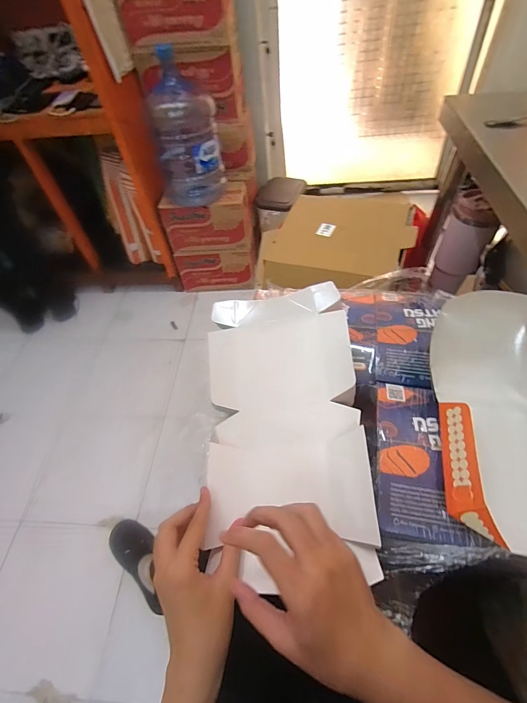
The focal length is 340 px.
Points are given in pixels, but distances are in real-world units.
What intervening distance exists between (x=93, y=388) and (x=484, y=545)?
161.2 cm

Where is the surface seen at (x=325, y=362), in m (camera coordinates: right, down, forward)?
(0.074, 0.013, 0.403)

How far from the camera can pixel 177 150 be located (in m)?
1.385

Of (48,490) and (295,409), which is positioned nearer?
(295,409)

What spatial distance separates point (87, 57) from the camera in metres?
1.118

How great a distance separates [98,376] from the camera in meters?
1.624

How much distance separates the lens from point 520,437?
336 mm

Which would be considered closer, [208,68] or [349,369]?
[349,369]

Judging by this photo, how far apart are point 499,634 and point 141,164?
1.697 metres

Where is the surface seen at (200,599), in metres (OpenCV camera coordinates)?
(-0.054, 0.211, 0.292)

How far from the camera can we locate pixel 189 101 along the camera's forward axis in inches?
49.99

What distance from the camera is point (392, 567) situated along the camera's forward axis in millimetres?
319

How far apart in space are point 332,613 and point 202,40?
1723 mm

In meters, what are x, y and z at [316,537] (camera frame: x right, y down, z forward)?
(0.041, 0.142, 0.262)

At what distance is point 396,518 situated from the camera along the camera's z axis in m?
0.321

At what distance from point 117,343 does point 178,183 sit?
0.802 m

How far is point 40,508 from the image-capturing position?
1207 mm

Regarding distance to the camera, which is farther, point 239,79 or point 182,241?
point 182,241

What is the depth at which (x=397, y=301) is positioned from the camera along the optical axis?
482 mm

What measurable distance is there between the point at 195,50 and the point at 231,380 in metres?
1.490

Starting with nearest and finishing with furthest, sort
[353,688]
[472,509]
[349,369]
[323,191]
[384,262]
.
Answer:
[353,688], [472,509], [349,369], [384,262], [323,191]

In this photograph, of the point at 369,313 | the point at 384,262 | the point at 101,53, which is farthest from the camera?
the point at 101,53

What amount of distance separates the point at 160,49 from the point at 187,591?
1698 millimetres
